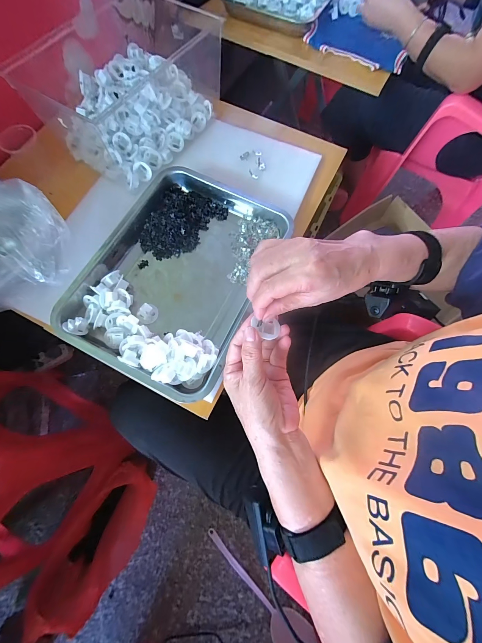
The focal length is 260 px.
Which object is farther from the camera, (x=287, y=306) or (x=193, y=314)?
(x=193, y=314)

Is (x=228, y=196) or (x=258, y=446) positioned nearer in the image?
(x=258, y=446)

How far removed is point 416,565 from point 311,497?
0.102 m

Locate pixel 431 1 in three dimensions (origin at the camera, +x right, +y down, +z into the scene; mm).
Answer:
(503, -845, 680)

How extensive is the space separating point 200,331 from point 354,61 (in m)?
0.795

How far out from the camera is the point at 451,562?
0.491ft

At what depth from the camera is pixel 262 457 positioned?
263mm

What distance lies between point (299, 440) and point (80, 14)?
2.981 ft

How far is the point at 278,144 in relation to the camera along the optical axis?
0.558 m

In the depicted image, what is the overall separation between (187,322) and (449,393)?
0.353 meters

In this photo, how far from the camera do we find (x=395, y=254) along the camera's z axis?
0.929 ft

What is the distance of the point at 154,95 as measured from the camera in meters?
0.500

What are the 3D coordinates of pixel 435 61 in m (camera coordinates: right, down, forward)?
(0.439, -0.588, 0.581)

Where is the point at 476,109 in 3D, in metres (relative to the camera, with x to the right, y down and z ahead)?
(0.558, -0.503, 0.611)

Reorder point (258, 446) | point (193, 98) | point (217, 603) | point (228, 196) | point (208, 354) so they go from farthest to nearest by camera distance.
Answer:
point (217, 603), point (193, 98), point (228, 196), point (208, 354), point (258, 446)

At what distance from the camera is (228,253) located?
1.562 feet

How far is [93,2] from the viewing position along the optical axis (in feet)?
1.803

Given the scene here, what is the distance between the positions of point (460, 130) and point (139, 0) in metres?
0.860

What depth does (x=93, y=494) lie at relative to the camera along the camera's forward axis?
652mm

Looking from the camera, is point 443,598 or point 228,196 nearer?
point 443,598

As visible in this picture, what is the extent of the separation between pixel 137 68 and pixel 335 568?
0.815m

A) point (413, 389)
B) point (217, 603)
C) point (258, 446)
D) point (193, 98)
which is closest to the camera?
point (413, 389)

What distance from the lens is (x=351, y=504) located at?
0.220 meters
